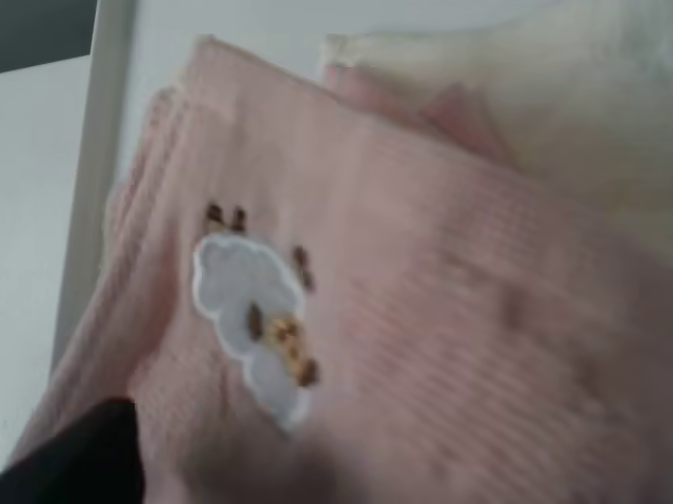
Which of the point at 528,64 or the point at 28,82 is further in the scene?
the point at 28,82

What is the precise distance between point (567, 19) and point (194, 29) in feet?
0.47

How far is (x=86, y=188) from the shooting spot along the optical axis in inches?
10.86

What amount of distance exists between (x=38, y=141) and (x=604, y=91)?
0.25 meters

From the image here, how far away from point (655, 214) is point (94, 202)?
0.22m

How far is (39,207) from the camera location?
29.5 centimetres

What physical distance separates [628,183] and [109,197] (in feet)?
0.65

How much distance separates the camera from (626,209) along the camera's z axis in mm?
160

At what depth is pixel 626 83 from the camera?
0.16 metres

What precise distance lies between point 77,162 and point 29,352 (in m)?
0.09

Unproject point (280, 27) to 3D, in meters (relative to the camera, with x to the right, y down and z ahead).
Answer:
(-0.020, -0.078, 0.222)

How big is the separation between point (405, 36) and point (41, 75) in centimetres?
18.9

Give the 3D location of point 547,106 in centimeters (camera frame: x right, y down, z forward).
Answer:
(5.5, -3.9, 17.2)

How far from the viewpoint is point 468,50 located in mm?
185

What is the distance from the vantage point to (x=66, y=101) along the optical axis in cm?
28.5

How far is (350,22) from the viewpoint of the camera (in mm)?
204

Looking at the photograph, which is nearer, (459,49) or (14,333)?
(459,49)

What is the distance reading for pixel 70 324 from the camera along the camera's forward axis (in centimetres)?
27.9

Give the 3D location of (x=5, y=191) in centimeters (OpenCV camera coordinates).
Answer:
(-16.1, -3.0, 31.3)

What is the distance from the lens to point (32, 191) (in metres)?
0.30
